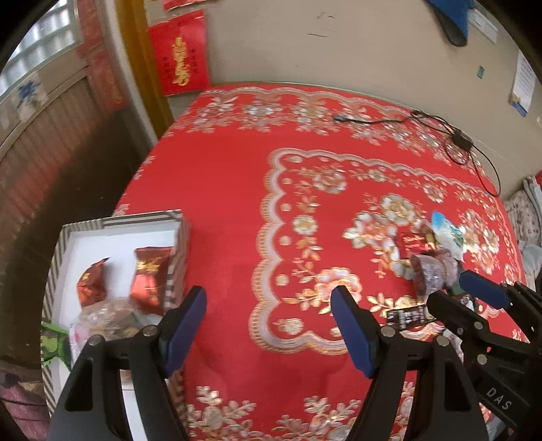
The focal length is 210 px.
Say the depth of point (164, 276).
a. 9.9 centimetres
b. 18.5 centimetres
b. 18.5 centimetres

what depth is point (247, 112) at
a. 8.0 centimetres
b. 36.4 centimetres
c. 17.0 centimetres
b. 36.4 centimetres

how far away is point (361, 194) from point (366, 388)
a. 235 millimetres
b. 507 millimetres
a. 235 millimetres

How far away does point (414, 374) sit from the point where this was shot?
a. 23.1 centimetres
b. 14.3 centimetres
b. 14.3 centimetres

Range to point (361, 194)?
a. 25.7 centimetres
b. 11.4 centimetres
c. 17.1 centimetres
a. 25.7 centimetres

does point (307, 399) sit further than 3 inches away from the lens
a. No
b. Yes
b. Yes

